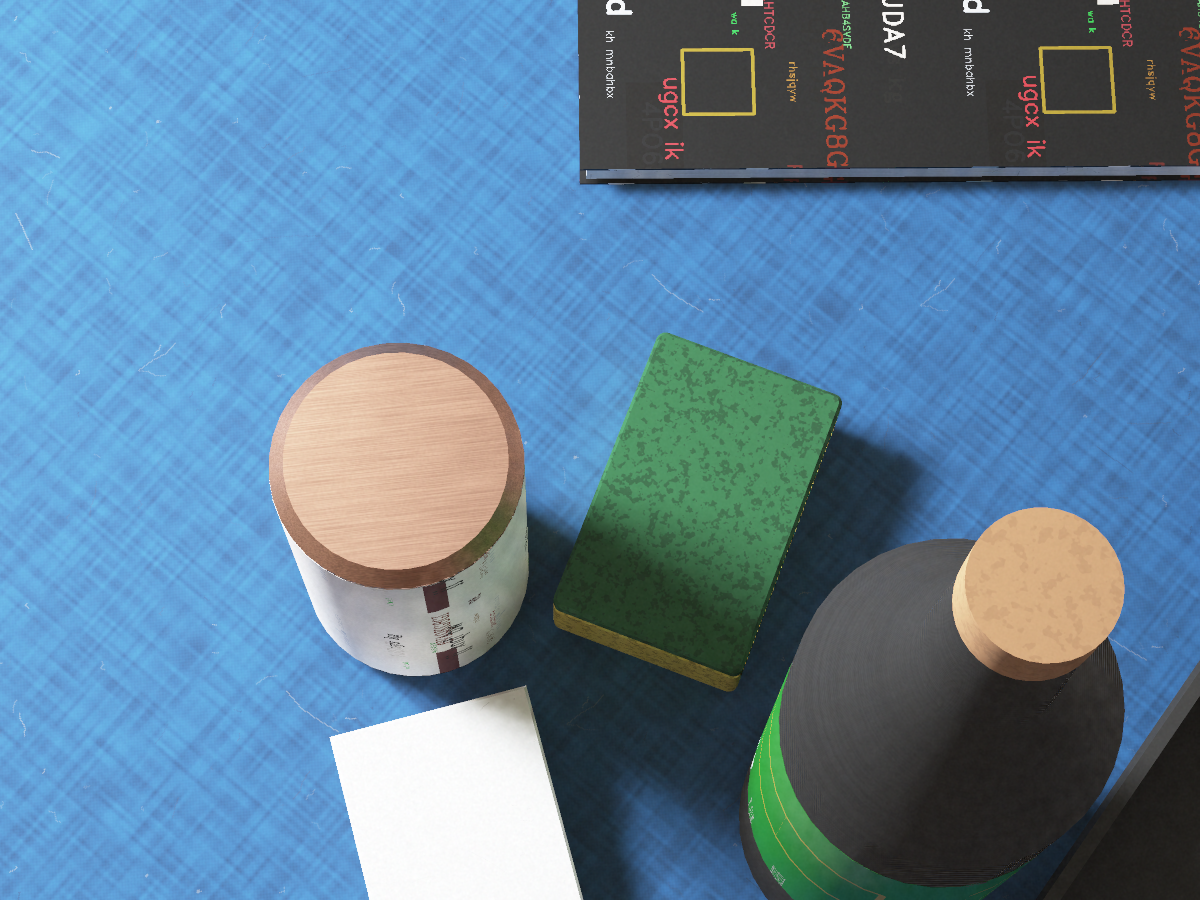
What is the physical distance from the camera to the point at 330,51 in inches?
34.17

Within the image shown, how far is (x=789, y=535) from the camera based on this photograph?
0.796 metres

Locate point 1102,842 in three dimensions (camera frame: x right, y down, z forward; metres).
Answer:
(0.146, 0.114, 0.800)

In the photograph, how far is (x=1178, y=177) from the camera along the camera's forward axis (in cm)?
85.9

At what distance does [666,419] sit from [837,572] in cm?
7.2

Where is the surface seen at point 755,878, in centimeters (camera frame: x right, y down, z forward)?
(4.5, 12.4, 79.5)

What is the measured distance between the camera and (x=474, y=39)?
870 mm

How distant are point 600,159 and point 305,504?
19.3 centimetres

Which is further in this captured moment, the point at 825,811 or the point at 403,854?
the point at 403,854

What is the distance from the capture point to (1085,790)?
61.1 cm

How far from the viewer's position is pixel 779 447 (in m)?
0.803

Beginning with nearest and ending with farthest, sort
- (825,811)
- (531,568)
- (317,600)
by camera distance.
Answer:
1. (825,811)
2. (317,600)
3. (531,568)

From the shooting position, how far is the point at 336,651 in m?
0.815

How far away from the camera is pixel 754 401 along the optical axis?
2.646 feet

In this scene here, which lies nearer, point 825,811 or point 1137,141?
point 825,811

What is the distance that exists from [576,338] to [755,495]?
0.273 feet

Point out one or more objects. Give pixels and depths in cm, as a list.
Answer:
- sponge (695, 511): 79.7 cm
- can (404, 506): 70.1 cm

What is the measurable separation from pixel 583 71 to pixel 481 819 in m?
0.237
